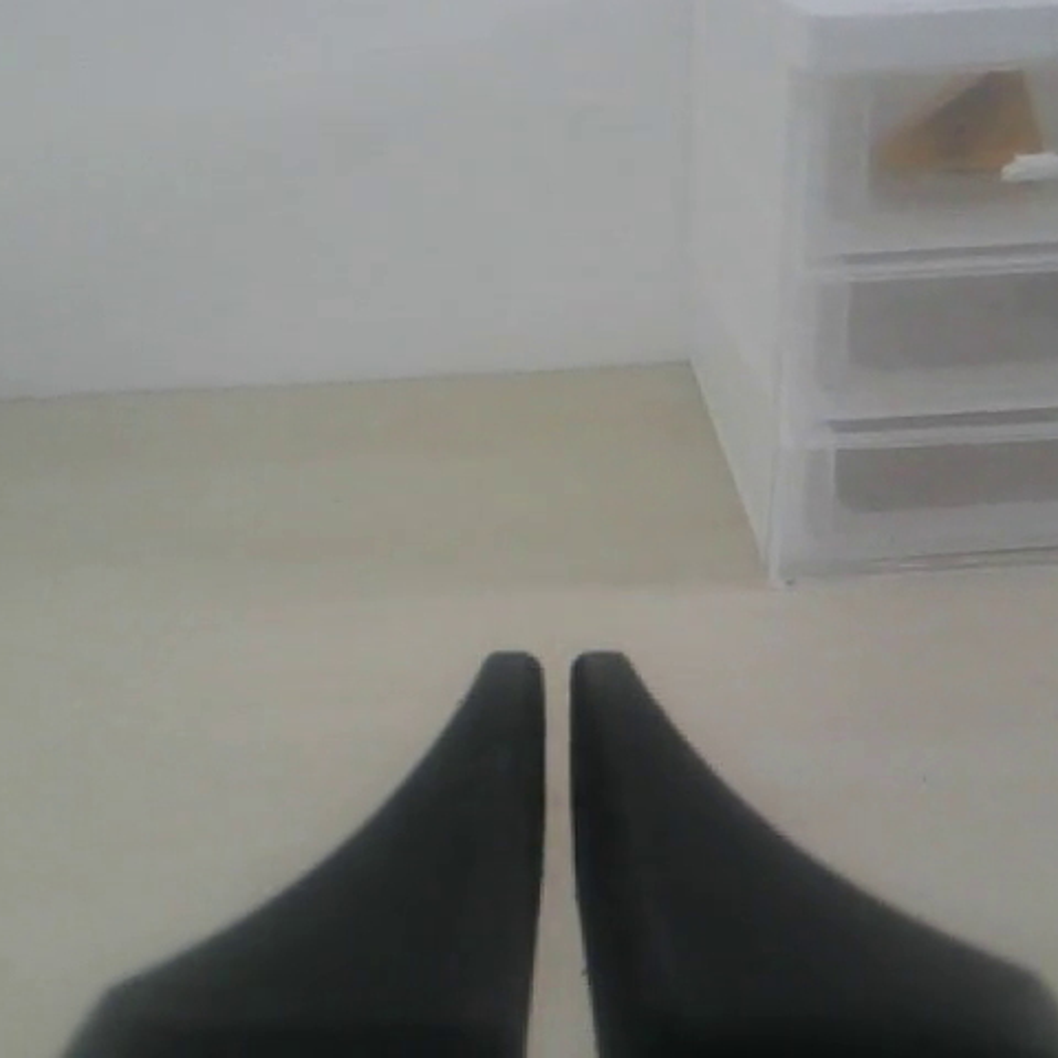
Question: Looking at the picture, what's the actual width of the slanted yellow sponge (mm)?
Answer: 30 millimetres

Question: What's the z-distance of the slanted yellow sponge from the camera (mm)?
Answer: 393 millimetres

